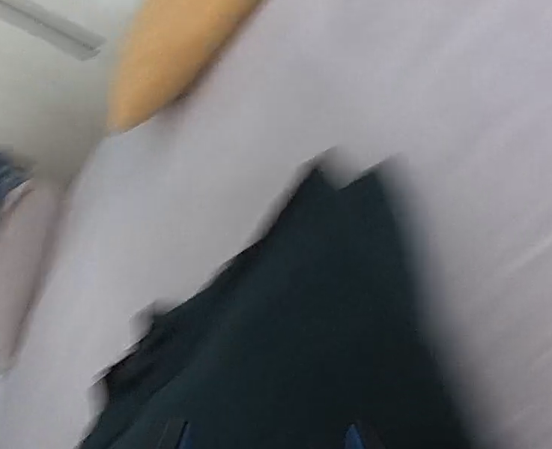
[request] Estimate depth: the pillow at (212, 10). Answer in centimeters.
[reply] Estimated at 53.9 centimeters.
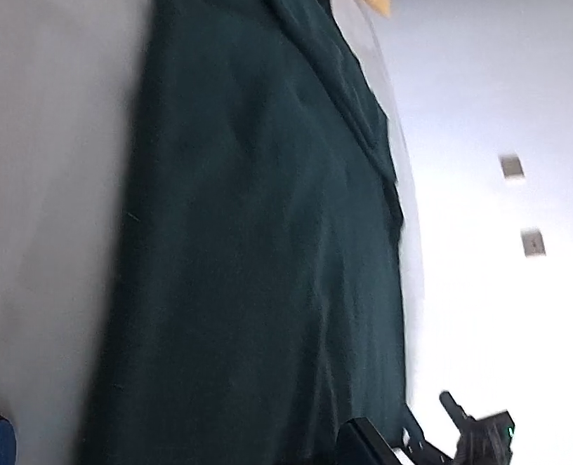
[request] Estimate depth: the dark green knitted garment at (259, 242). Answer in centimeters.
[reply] Estimated at 23.6 centimeters.
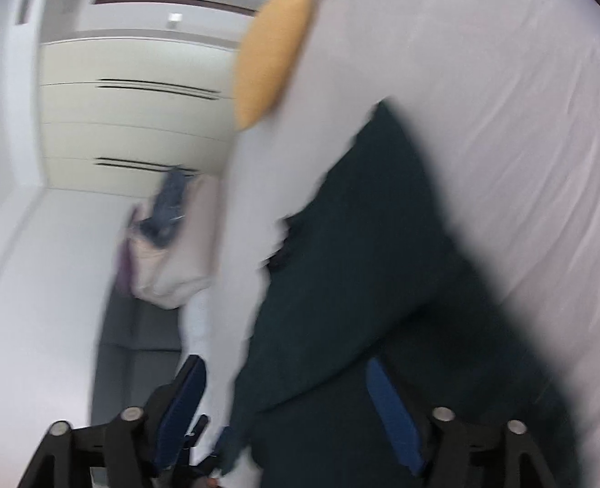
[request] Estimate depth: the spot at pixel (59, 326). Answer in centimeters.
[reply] Estimated at 131.4 centimeters.
